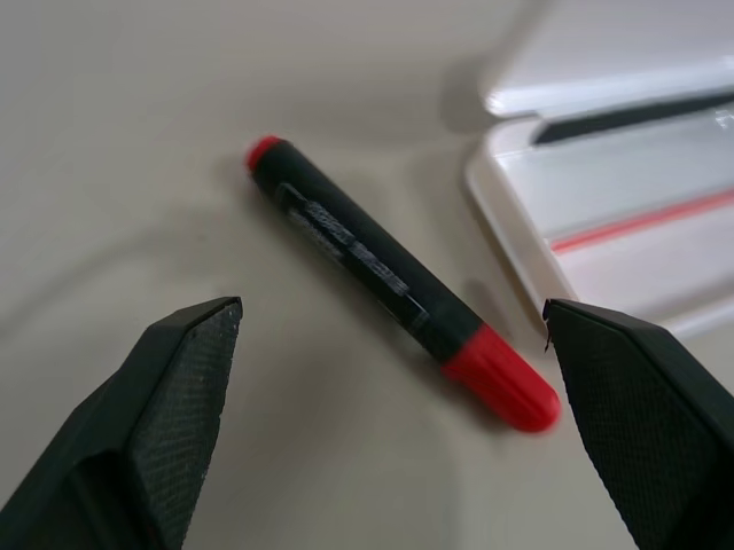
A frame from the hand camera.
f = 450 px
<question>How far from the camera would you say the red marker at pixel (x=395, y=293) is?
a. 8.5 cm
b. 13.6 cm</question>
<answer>b. 13.6 cm</answer>
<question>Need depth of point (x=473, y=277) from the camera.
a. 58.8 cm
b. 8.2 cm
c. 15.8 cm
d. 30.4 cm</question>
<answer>c. 15.8 cm</answer>
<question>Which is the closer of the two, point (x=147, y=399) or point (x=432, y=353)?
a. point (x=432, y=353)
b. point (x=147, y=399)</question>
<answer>b. point (x=147, y=399)</answer>
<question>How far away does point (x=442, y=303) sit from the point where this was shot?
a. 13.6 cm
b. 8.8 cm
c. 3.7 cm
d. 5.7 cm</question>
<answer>a. 13.6 cm</answer>
